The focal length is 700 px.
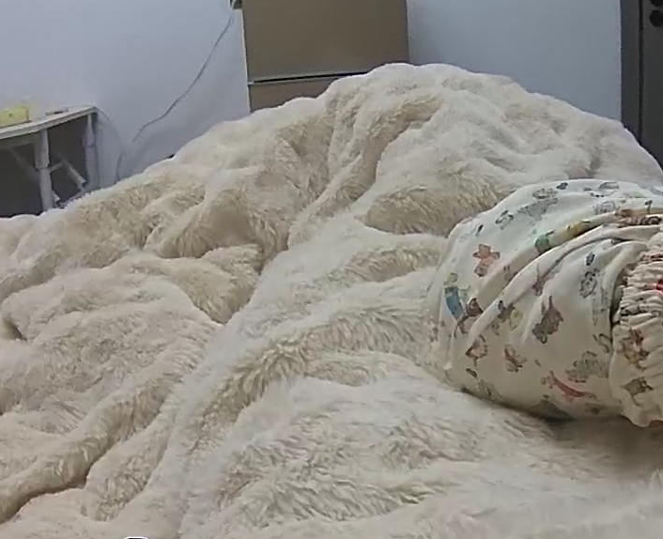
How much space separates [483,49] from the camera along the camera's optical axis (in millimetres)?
1975

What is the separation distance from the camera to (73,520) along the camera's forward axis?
40.6cm

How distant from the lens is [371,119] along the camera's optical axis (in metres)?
0.687

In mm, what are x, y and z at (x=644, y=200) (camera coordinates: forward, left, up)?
(261, -123, 31)

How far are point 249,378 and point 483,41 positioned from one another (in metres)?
1.805

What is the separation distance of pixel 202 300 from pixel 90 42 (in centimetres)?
163.0

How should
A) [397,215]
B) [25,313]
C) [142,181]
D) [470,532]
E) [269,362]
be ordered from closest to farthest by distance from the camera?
[470,532]
[269,362]
[397,215]
[25,313]
[142,181]

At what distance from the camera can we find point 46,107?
6.685 feet

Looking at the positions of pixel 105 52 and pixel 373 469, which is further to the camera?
pixel 105 52

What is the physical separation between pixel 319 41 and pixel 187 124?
0.611m

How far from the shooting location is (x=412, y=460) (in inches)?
10.66

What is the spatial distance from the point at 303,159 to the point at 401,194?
0.214m

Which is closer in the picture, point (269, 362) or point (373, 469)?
point (373, 469)

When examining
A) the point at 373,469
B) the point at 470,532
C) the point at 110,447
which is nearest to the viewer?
the point at 470,532

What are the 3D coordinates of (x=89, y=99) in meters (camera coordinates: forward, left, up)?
(2.037, 0.736, 0.536)

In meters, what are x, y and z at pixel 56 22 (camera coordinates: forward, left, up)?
(1.971, 0.842, 0.782)

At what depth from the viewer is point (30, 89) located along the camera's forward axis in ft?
6.660

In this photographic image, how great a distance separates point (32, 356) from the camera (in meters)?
0.601

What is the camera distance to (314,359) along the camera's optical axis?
1.276ft

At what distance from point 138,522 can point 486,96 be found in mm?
547

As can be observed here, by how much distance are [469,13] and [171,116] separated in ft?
2.999

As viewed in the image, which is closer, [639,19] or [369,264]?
[369,264]

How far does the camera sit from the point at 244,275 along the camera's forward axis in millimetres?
691
